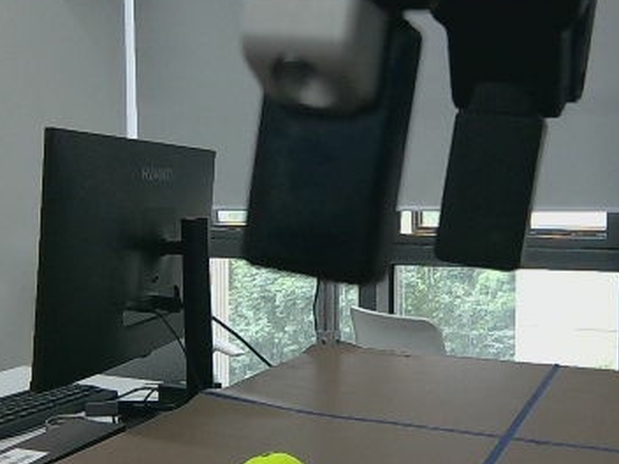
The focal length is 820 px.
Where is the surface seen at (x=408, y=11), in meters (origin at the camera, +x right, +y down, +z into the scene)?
(0.014, -0.030, 0.111)

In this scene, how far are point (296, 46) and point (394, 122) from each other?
2.0 cm

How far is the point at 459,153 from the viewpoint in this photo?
0.698 feet

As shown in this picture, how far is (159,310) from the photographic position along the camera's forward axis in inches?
48.00

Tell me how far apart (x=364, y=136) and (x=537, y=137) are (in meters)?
0.102

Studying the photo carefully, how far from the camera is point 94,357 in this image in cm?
106.5

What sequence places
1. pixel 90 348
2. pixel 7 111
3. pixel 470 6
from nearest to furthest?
pixel 470 6, pixel 90 348, pixel 7 111

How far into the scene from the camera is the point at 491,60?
20.2 centimetres

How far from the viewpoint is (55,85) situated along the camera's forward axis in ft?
8.387

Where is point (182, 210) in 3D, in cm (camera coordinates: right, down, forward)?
(-20.2, -3.5, 129.7)

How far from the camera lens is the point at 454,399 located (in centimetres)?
105.1

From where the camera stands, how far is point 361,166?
0.118 meters

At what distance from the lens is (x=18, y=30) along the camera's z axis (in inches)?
94.71

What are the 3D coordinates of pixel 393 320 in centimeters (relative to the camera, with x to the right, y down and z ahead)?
(21.6, 23.0, 210.4)

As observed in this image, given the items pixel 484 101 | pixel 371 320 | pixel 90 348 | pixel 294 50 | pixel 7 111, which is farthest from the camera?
pixel 7 111

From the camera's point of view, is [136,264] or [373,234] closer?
[373,234]

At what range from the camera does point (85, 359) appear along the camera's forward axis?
1.047 meters

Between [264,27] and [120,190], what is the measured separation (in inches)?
40.57

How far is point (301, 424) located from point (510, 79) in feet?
2.592

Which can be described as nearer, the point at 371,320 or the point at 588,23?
the point at 588,23

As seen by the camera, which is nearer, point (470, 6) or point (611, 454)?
point (470, 6)

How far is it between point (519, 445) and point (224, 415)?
1.133 feet

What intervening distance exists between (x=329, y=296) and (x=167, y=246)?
312mm
